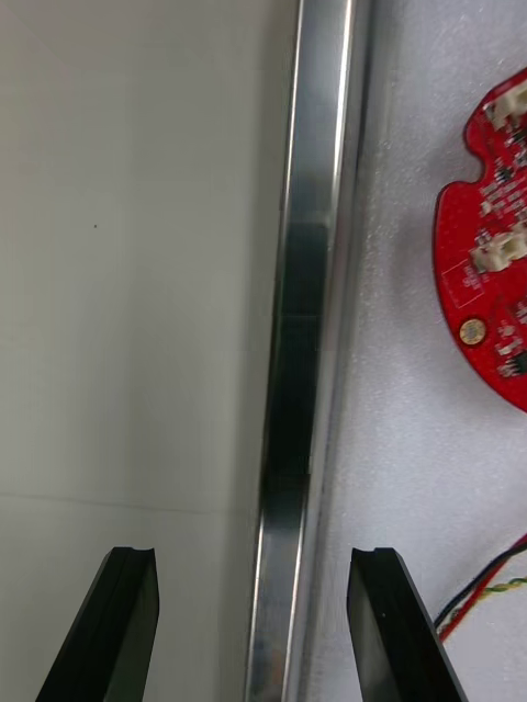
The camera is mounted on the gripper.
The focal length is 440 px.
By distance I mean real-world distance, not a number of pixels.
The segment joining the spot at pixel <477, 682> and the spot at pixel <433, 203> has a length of 6.0 in.
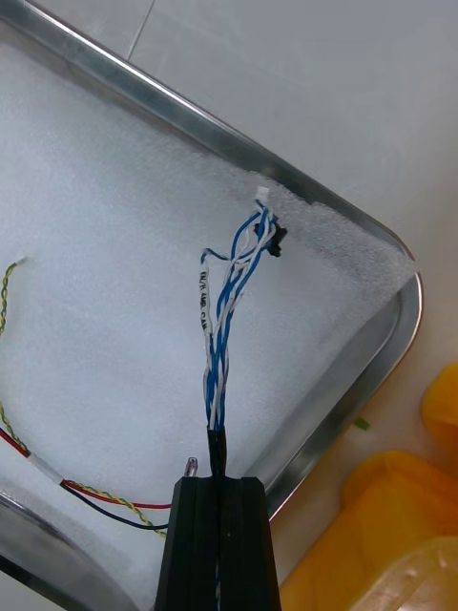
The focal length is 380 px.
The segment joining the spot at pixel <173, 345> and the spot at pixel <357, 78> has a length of 5.9 in.
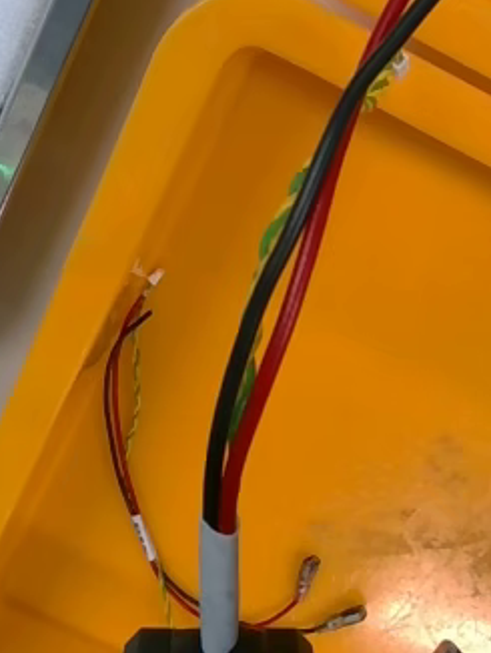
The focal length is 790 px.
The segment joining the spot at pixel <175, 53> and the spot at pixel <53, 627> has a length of 10.6 in.
